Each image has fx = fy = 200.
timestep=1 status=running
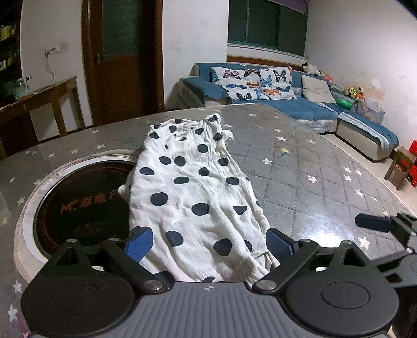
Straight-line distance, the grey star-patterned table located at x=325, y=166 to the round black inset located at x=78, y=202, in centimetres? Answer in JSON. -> {"answer_cm": 48}
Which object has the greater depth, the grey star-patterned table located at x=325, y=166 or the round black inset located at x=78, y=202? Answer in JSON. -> {"answer": "grey star-patterned table"}
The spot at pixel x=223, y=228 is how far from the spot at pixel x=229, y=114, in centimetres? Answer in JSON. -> {"answer_cm": 45}
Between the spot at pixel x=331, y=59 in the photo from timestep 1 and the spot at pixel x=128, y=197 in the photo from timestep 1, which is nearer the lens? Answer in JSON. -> {"answer": "spot at pixel x=128, y=197 in the photo from timestep 1"}
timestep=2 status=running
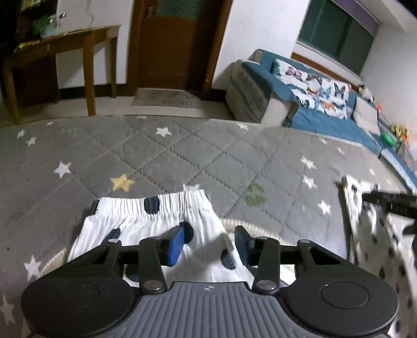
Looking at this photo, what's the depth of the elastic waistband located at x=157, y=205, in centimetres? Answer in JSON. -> {"answer_cm": 16}
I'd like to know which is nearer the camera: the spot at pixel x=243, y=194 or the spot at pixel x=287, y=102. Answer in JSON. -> {"answer": "spot at pixel x=243, y=194"}
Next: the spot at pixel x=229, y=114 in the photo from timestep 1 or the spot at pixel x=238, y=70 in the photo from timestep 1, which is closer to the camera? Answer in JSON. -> {"answer": "spot at pixel x=229, y=114 in the photo from timestep 1"}
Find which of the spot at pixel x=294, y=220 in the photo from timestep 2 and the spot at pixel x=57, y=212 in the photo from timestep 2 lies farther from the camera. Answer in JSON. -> {"answer": "spot at pixel x=294, y=220 in the photo from timestep 2"}
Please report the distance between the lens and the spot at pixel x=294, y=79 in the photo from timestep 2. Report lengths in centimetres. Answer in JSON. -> {"answer_cm": 156}
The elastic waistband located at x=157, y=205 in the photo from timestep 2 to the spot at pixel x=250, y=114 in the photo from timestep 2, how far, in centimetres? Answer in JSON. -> {"answer_cm": 133}
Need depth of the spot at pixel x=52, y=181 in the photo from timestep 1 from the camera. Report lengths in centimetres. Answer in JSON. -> {"answer_cm": 29}
